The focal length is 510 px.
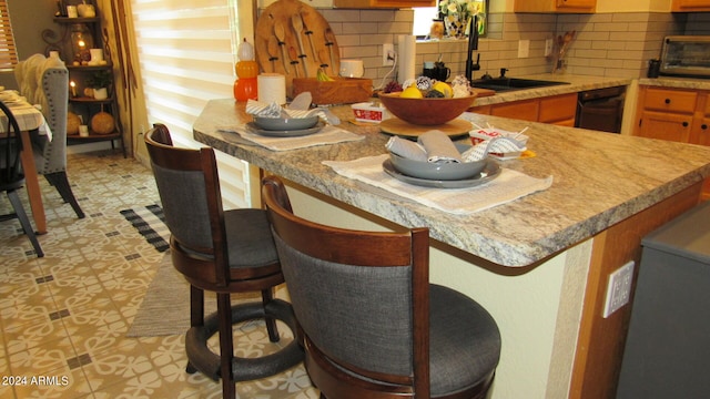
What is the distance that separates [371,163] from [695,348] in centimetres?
89

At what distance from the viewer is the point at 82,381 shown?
2.01 metres

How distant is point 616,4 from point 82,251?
432 cm

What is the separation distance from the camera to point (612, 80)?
156 inches

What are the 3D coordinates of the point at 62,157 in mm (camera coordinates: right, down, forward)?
(-2069, -294, 3609)

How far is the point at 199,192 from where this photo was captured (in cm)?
134

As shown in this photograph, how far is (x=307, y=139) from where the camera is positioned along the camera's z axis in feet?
5.19

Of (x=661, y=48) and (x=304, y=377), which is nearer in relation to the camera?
(x=304, y=377)

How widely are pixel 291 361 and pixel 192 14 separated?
2.53 meters

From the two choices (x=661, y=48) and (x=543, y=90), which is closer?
(x=543, y=90)

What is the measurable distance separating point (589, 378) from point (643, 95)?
11.3 ft

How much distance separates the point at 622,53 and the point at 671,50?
1.10ft

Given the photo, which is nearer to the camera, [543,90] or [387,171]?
[387,171]

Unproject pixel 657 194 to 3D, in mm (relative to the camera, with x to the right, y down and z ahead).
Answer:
(649, -11, 1096)

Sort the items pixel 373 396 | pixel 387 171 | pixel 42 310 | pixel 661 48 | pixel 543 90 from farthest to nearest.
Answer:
pixel 661 48
pixel 543 90
pixel 42 310
pixel 387 171
pixel 373 396

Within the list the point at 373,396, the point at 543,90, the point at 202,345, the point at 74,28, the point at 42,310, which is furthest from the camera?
the point at 74,28

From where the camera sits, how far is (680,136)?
12.4 feet

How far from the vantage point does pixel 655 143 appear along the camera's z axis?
1.52 m

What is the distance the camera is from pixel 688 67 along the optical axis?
12.4 feet

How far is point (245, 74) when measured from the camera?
2.46 metres

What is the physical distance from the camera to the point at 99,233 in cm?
347

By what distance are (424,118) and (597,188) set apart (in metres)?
0.69

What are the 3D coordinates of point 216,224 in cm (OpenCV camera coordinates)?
(-37, 7, 138)
